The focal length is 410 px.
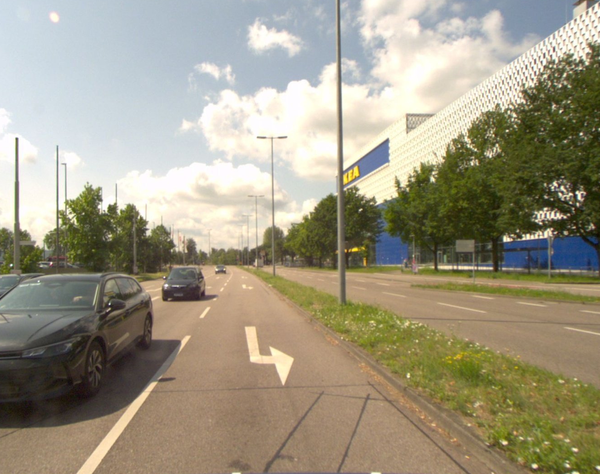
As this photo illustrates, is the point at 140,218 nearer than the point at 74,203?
No

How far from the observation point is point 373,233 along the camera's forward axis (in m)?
77.1

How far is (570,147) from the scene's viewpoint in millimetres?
33133

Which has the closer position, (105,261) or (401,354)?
(401,354)

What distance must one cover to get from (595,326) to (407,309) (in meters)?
5.07

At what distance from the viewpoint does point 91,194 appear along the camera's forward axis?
42368 millimetres

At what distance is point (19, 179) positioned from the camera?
79.6ft

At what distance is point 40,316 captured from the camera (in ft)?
19.3

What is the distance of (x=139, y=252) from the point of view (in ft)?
186

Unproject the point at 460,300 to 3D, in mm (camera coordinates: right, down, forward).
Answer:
(6984, 2954, 19888)

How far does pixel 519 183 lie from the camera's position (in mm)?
33635

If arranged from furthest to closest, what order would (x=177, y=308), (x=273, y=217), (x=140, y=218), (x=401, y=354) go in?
1. (x=140, y=218)
2. (x=273, y=217)
3. (x=177, y=308)
4. (x=401, y=354)

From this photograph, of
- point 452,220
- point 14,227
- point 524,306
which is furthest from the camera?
point 452,220

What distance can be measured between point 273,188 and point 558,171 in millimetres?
20294

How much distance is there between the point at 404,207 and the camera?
5484 cm

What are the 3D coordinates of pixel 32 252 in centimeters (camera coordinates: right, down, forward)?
(-1983, 110, 2779)

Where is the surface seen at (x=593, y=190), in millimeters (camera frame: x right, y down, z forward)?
(19440, -2946, 31997)

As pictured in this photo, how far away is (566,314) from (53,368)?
15685mm

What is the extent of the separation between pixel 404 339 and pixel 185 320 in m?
6.73

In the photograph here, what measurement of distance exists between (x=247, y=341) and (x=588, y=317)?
37.0 ft

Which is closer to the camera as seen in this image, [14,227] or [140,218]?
[14,227]

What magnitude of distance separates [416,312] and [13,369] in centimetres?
1272

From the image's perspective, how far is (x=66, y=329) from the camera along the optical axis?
4.49 meters
